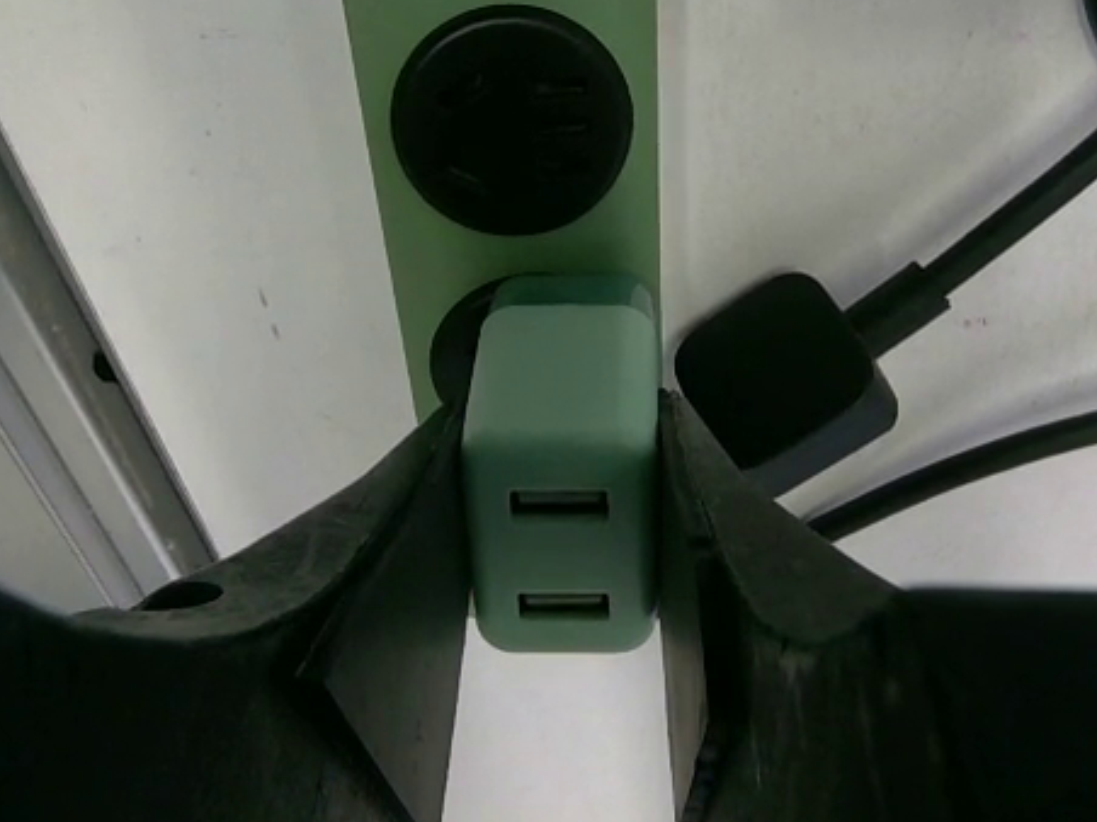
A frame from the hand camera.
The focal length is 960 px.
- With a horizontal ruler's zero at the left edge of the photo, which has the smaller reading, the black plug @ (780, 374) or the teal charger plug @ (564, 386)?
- The teal charger plug.
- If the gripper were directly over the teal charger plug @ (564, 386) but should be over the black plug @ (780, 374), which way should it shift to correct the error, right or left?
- Right.
